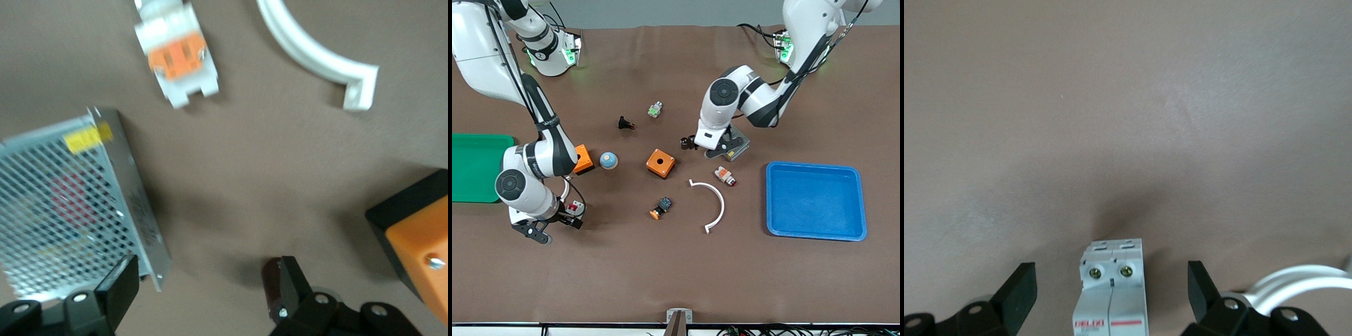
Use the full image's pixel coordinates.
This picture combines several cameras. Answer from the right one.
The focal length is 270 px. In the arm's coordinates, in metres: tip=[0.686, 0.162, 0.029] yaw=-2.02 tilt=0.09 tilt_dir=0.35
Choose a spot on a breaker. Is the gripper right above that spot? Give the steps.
Breaker: at (1112, 287)
Spot straight below the gripper: (1111, 268)
Gap right in the image ≈ 0.001 m
Gap up in the image ≈ -0.007 m
Image right, in the arm's axes = (cos(yaw), sin(yaw)) = (cos(-2.02), sin(-2.02)) = (-0.434, -0.901)
Image up, in the arm's axes = (-sin(yaw), cos(yaw)) = (0.901, -0.434)
Move = gap right * image right + gap up * image up = 0.001 * (-0.434, -0.901) + (-0.007) * (0.901, -0.434) = (-0.007, 0.002) m
Target = tip + move = (0.686, 0.162) + (-0.007, 0.002) = (0.679, 0.164) m
Length of the move = sqrt((-0.007)^2 + 0.002^2) = 0.007 m
Lined up (within 0.02 m)? 0.007 < 0.02, so yes
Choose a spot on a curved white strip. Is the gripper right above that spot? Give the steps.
Curved white strip: at (1303, 284)
Spot straight below the gripper: (1111, 268)
Gap right in the image ≈ 0.126 m
Gap up in the image ≈ -0.019 m
Image right, in the arm's axes = (cos(yaw), sin(yaw)) = (cos(-2.02), sin(-2.02)) = (-0.434, -0.901)
Image up, in the arm's axes = (-sin(yaw), cos(yaw)) = (0.901, -0.434)
Move = gap right * image right + gap up * image up = 0.126 * (-0.434, -0.901) + (-0.019) * (0.901, -0.434) = (-0.072, -0.105) m
Target = tip + move = (0.686, 0.162) + (-0.072, -0.105) = (0.614, 0.057) m
Length of the move = sqrt((-0.072)^2 + (-0.105)^2) = 0.127 m
Lined up (within 0.02 m)? 0.127 >= 0.02, so no
